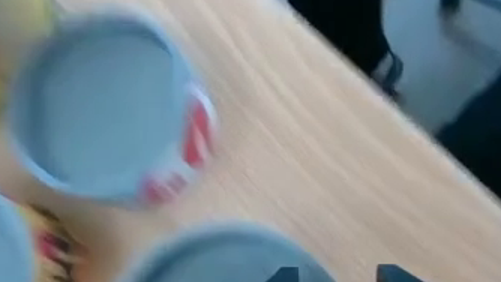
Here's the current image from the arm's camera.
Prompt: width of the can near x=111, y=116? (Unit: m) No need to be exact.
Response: Approx. 0.07 m

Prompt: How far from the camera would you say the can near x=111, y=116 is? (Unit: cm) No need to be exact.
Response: Approx. 17 cm

